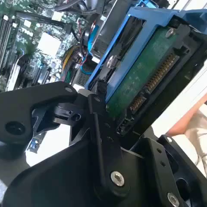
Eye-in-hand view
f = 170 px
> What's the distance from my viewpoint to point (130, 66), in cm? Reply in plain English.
The camera is 11.8 centimeters from point (130, 66).
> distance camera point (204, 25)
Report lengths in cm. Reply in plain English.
Point (204, 25) sits about 8.0 centimeters away.
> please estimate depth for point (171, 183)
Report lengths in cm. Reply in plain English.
Close to 7.5 centimeters.
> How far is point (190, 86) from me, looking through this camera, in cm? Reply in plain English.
Estimated at 48.6 centimeters.
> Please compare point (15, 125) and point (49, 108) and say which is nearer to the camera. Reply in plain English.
Closer: point (15, 125)
